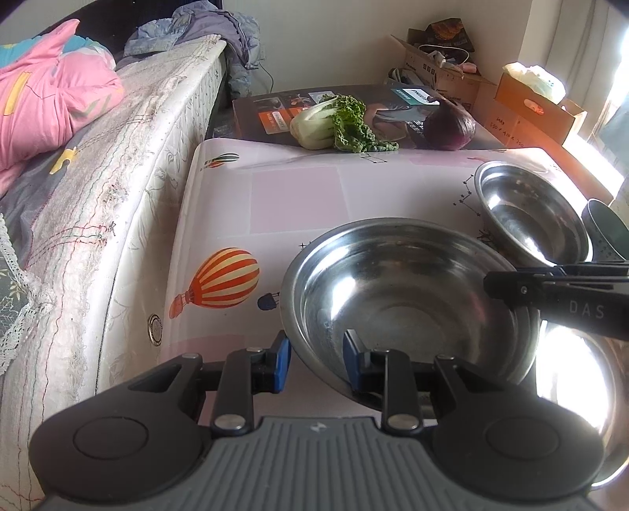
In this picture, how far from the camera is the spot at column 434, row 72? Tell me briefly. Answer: The camera is separated from the spot at column 434, row 72 by 116.8 centimeters.
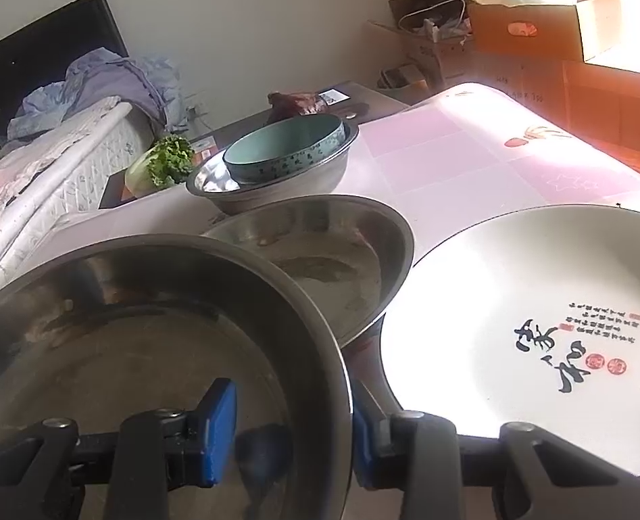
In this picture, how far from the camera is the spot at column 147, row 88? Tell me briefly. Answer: The camera is separated from the spot at column 147, row 88 by 153.0 centimeters.
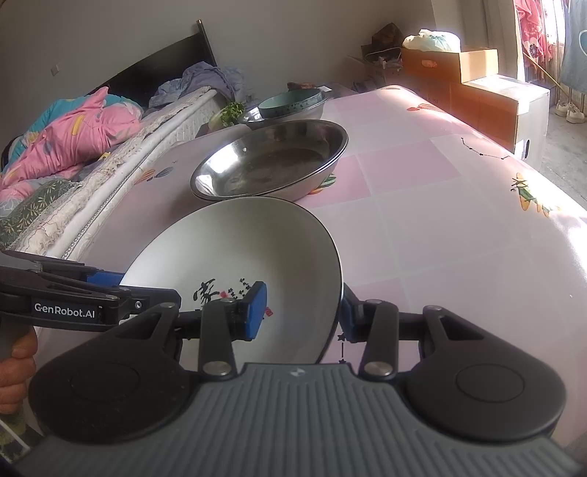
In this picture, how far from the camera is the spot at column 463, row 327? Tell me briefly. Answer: The camera is separated from the spot at column 463, row 327 by 7.0 centimeters.
